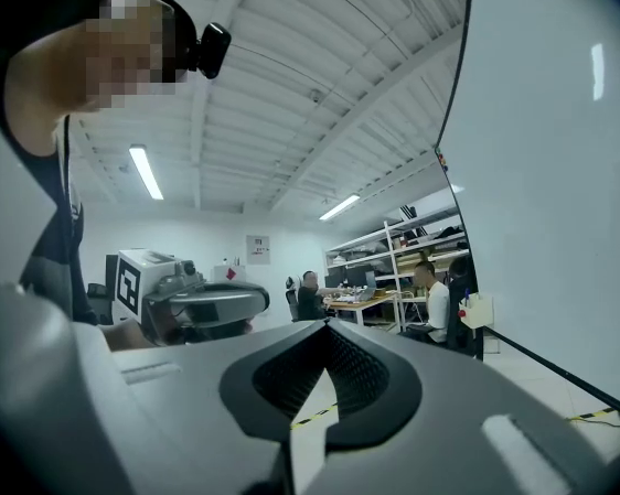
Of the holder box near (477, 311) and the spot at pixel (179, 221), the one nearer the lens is the holder box near (477, 311).
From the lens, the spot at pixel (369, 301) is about 211 centimetres away.
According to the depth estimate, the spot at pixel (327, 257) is 398 centimetres from the camera.
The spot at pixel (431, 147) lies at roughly 190 centimetres from the camera.
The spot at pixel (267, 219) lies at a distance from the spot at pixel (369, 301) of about 246 centimetres.
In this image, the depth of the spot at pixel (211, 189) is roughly 268 centimetres.
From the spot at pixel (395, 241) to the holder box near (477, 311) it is 224 centimetres.
